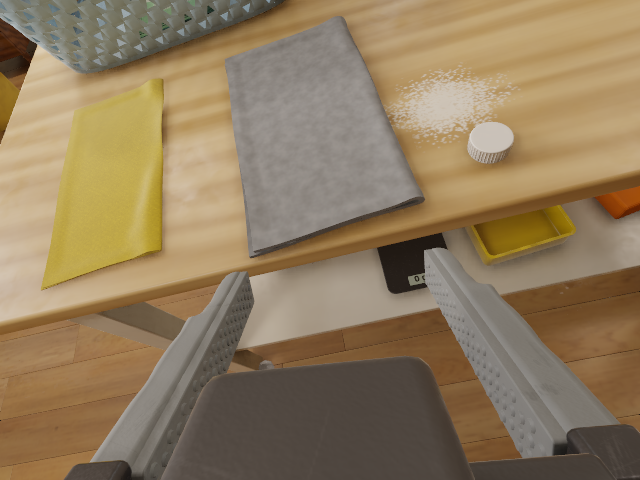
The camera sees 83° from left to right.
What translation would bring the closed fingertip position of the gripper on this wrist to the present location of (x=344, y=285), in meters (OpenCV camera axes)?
(0.056, 0.101, 0.765)

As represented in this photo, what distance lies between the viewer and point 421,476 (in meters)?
0.032

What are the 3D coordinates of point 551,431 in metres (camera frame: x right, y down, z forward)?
(0.045, 0.037, 0.070)

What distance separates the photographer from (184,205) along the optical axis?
395 mm

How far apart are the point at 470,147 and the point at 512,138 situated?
3.6 centimetres

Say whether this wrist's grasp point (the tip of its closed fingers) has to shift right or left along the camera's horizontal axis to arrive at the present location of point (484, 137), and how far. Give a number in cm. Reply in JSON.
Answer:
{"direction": "right", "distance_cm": 14.6}

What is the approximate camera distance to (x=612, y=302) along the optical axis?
980mm

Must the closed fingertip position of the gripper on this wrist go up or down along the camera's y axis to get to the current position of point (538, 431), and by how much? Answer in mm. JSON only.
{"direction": "down", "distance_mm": 22}

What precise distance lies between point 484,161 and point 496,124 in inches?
1.44

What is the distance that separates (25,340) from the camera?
1.330 meters

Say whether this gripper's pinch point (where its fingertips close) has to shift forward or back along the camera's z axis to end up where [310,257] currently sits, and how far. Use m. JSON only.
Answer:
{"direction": "forward", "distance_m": 0.180}

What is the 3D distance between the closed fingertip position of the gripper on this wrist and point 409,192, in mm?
185

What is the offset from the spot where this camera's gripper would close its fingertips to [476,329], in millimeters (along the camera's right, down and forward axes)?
(37, 9, -64)

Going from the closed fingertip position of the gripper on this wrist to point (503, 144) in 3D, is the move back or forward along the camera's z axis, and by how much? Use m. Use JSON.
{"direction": "forward", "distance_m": 0.159}

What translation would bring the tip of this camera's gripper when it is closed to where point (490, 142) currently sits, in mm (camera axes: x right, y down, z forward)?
(149, -107, 163)

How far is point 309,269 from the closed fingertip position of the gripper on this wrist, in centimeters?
81.0

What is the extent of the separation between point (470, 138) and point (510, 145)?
0.114 ft

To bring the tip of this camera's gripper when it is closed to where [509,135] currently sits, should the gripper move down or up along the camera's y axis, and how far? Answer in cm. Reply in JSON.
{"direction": "up", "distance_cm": 11.3}

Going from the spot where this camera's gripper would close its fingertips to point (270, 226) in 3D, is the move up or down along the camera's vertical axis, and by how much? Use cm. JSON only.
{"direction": "up", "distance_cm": 3.0}

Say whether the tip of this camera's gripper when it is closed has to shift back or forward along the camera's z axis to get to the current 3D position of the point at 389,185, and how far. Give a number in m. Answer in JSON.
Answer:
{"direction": "forward", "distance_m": 0.170}
